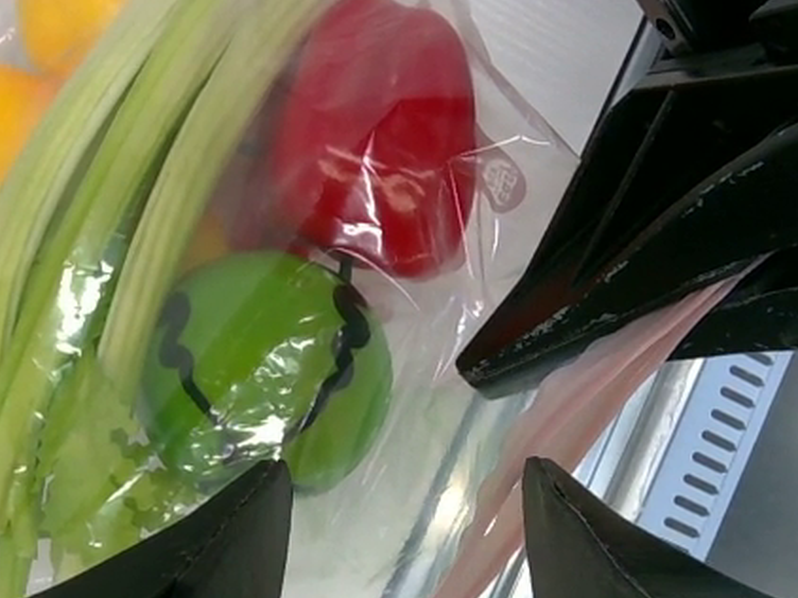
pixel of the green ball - (258, 373)
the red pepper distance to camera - 20.4 centimeters
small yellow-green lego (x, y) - No small yellow-green lego visible
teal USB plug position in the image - No teal USB plug visible
